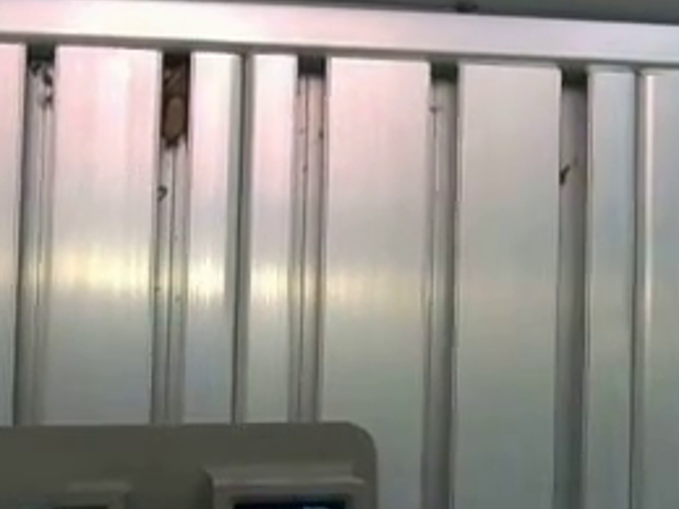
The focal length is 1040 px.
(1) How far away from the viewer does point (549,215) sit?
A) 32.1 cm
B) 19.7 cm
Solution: A) 32.1 cm
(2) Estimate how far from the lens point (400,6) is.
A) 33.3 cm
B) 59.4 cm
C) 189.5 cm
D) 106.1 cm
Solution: A) 33.3 cm
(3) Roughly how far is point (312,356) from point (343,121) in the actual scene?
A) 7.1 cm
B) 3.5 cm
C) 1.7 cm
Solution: A) 7.1 cm
